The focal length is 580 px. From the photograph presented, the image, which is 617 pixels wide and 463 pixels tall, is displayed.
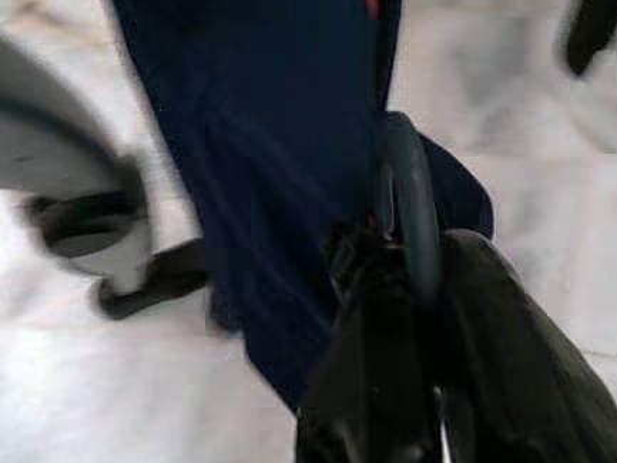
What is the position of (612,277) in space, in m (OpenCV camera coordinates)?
(0.424, 0.064, 0.781)

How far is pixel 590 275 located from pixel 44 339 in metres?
0.734

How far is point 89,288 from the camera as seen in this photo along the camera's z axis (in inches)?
30.49

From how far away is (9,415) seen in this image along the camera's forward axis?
28.31 inches

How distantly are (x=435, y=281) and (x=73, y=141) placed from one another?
1.192 ft

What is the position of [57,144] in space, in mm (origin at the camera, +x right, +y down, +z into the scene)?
(-158, -54, 379)

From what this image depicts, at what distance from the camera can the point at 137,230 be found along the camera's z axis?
49.5 cm

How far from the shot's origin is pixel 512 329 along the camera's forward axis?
0.212 ft

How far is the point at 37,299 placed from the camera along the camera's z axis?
30.19 inches

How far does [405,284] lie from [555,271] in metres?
0.780

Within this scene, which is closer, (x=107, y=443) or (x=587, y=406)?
(x=587, y=406)

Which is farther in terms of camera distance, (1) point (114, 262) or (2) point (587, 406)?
(1) point (114, 262)

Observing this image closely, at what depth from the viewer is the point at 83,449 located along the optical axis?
707mm

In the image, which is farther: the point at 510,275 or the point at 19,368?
the point at 19,368

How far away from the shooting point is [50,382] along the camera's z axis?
28.77 inches

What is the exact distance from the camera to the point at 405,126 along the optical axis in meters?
0.092

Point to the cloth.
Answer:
[271, 143]

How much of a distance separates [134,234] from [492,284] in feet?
1.504
